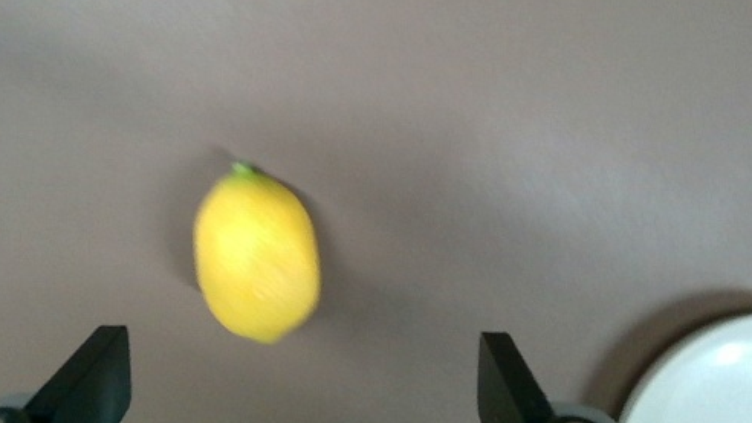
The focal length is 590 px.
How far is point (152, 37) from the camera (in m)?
0.323
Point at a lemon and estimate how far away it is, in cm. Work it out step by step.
Location: (256, 254)
Edges: (251, 167), (261, 343)
Size in pixels = sqrt((261 - 251)^2 + (343 - 167)^2) = 176 px
True size: about 9.0 cm
Depth = focal length * true size / size in pixels = 590 * 9.0 / 176 = 30.2 cm
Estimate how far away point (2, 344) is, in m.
0.335
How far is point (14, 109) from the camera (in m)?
0.319
